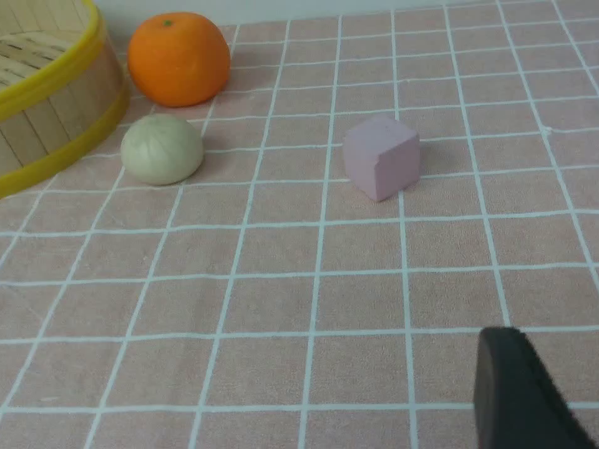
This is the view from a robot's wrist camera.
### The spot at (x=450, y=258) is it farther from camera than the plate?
Not in this picture.

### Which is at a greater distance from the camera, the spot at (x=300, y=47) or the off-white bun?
spot at (x=300, y=47)

